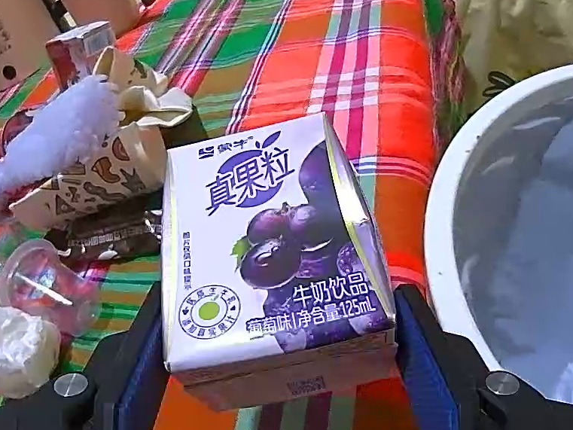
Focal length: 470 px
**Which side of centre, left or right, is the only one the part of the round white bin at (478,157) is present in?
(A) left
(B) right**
B

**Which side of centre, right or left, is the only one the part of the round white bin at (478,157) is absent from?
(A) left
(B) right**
A

